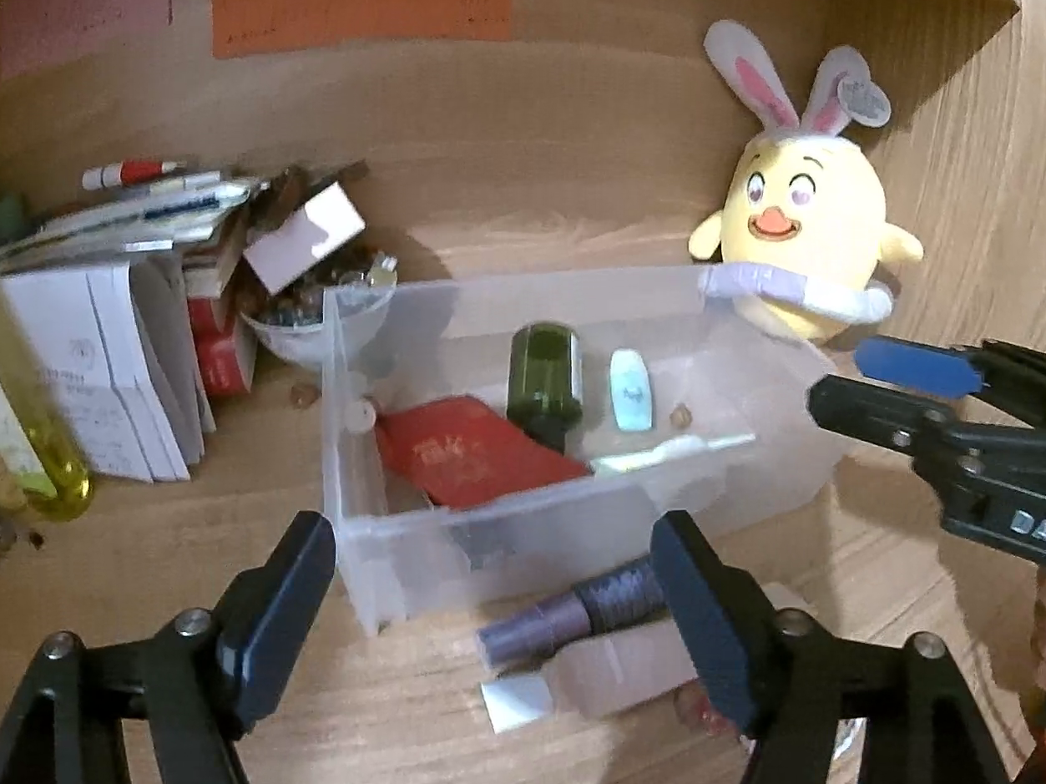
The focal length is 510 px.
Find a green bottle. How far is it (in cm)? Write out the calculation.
Pixel: (545, 376)
Edge pixels: (507, 388), (582, 388)
Span in the image = 582 − 507 = 75 px
Real span ≈ 4.0 cm
Depth = focal length × real span / span in the image = 510 × 4.0 / 75 = 27.2 cm
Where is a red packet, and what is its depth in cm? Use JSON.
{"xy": [470, 452], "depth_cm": 21.8}
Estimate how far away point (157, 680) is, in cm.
5.4
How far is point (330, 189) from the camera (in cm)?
27.9
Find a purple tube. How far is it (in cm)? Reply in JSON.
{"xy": [578, 610], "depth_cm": 18.6}
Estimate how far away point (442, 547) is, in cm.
16.8
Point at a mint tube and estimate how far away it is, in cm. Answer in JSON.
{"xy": [630, 389], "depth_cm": 30.4}
